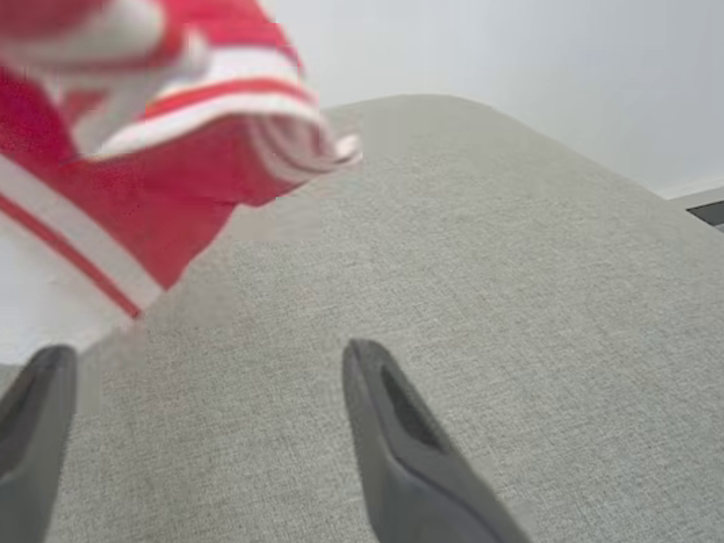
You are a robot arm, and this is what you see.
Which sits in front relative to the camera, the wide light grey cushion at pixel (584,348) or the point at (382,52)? The wide light grey cushion at pixel (584,348) is closest.
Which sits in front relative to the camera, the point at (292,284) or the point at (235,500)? The point at (235,500) is closest.
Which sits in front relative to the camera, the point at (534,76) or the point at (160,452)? The point at (160,452) is closest.
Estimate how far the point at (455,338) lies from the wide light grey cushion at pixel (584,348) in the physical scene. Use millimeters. Estimated: 51 mm.
